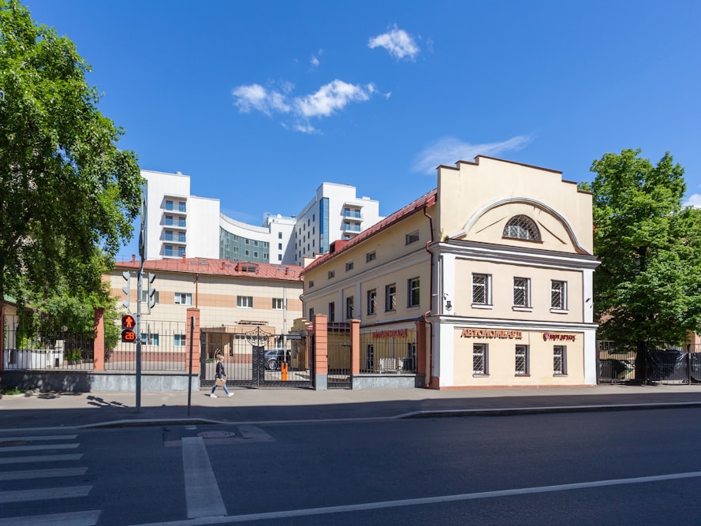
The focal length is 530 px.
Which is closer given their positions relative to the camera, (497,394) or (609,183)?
(497,394)

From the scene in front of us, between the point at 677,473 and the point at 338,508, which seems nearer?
the point at 338,508

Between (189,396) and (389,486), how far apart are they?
26.0 feet

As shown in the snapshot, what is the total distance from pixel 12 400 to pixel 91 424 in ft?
19.8

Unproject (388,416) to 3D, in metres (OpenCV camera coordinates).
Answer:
(1.01, 4.10, 14.21)

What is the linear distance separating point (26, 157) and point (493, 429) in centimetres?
1363

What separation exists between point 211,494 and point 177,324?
41.2 m

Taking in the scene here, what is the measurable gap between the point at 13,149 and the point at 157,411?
7751mm

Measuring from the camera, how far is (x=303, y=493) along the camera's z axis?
6.18 metres

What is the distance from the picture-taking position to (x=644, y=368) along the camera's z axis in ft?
86.6

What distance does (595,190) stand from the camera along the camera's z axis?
1175 inches

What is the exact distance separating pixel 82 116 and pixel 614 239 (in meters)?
25.3

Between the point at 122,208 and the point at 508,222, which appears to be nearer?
the point at 122,208

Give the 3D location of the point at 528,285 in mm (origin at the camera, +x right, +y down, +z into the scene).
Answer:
(8079, 1039, 24091)

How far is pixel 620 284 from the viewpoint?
26746 mm

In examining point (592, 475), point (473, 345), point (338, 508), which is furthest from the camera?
point (473, 345)

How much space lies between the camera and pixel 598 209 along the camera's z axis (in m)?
28.6

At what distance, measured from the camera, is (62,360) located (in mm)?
18171

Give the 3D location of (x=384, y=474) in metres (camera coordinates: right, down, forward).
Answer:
(0.46, 2.86, 7.21)

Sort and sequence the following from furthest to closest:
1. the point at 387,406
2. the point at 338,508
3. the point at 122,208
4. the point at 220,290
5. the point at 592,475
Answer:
the point at 220,290, the point at 122,208, the point at 387,406, the point at 592,475, the point at 338,508

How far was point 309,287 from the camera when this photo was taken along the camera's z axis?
42.0 metres

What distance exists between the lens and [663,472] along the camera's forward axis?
7.32 m

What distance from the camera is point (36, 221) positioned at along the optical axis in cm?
1703
